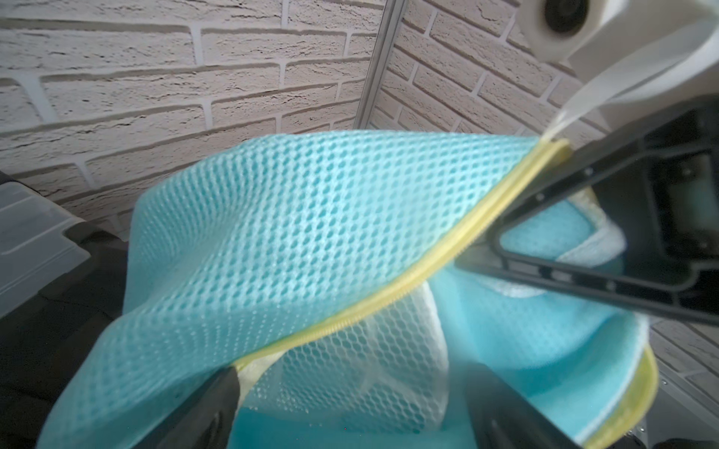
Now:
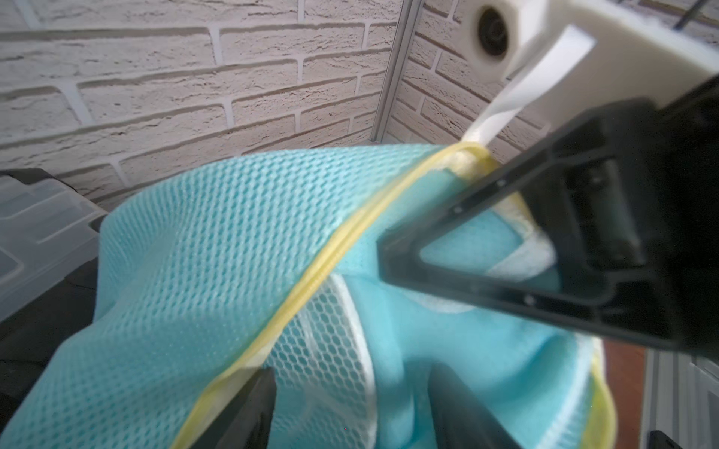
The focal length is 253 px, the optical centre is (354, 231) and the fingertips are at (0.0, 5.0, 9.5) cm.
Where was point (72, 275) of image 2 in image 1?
[46, 290]
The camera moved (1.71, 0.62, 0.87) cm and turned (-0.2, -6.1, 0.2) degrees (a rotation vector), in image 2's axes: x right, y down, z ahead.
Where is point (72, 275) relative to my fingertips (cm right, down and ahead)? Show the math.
In image 1: (46, 290)
Lens distortion: small
Without the rotation = (46, 290) rotated by (0.2, 6.1, -0.2) degrees = (106, 284)
Shift in x = 106 - 72 = 34 px
Pixels from centre = 106 - 354 = -248 px
Depth = (focal length * move right - pixels from centre * move ahead) / shift = (253 * 1.71 - (-248) * 0.87) / 34 = (432.63 - (-215.76)) / 34 = 648.39 / 34 = 19.1 cm
Right of the camera ≈ -21.4 cm
Down from the camera ≈ 3.1 cm
Offset = (right, down, depth) - fingertips = (-21.4, 3.1, 19.1) - (0.0, 5.0, 9.5) = (-21.4, -1.9, 9.6) cm
Would closing now pinch that exact spot? no
